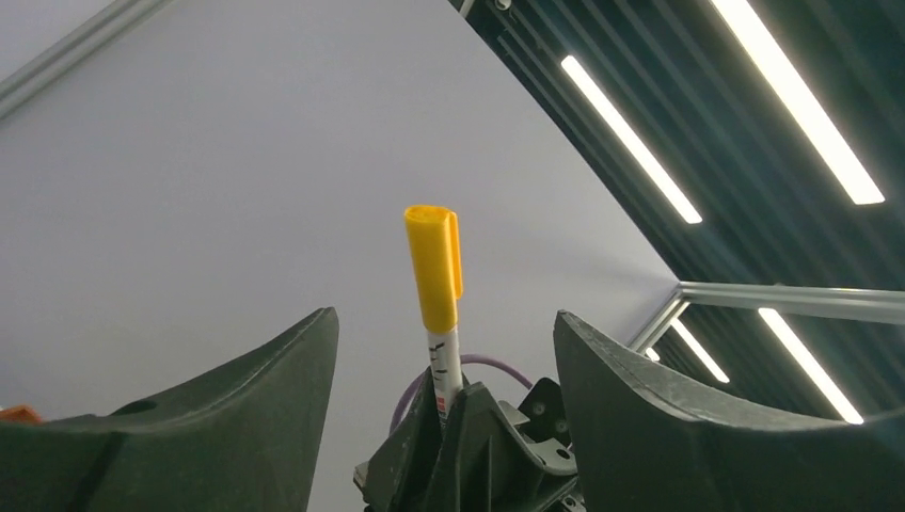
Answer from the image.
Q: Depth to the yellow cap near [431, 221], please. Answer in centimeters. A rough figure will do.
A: About 12 centimeters.
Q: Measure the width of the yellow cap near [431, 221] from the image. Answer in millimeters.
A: About 14 millimeters.
